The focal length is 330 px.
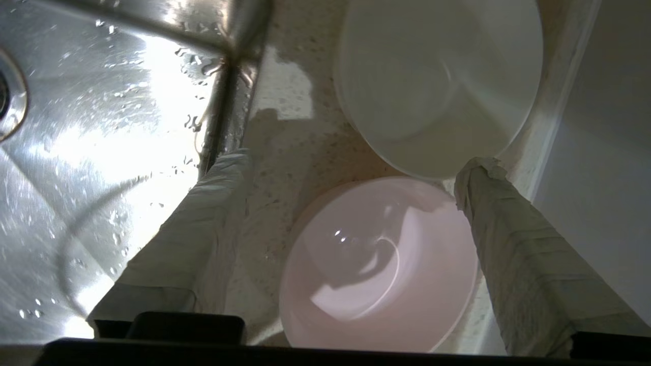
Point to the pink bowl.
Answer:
(379, 269)

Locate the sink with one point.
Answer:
(101, 127)

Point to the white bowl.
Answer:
(437, 81)

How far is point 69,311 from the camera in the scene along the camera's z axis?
0.365m

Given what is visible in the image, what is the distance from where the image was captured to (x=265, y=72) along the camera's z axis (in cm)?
19.5

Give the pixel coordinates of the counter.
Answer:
(290, 152)
